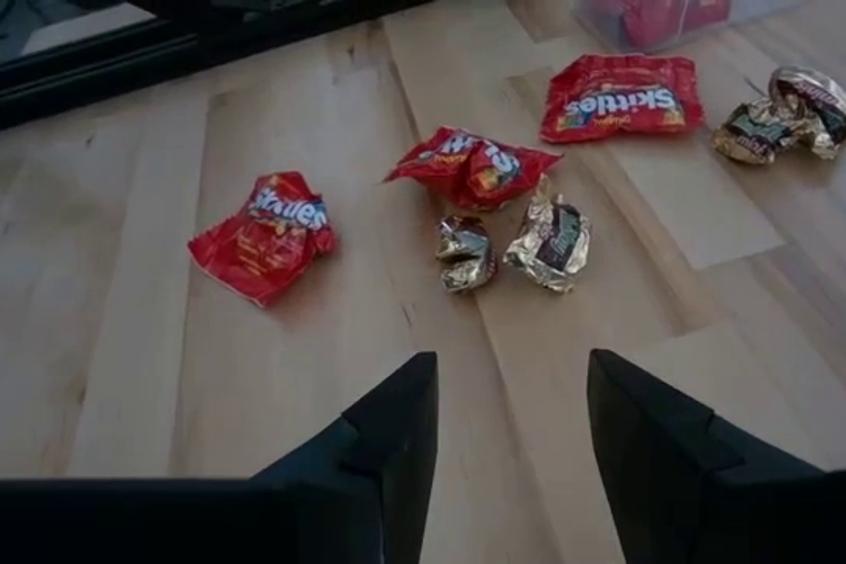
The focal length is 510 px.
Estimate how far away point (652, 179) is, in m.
0.251
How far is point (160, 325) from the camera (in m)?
0.249
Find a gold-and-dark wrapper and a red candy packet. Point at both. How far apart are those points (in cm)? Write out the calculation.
Gold-and-dark wrapper: at (547, 251), depth: about 21.3 cm
Red candy packet: at (254, 251), depth: about 25.4 cm
Difference across the image: about 13.9 cm
Depth difference = 25.4 - 21.3 = 4.1 cm
Total distance = sqrt(difference across the image^2 + depth difference^2) = sqrt(13.9^2 + 4.1^2) = 14.5 cm
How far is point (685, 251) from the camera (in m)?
0.222
